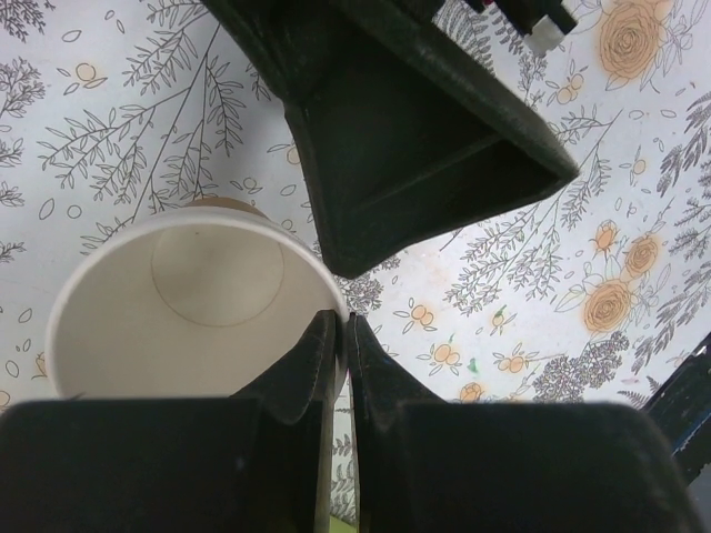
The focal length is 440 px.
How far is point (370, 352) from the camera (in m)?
0.104
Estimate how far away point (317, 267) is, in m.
0.132
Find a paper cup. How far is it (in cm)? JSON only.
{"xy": [193, 300], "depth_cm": 19.3}
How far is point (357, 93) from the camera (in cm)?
8.8
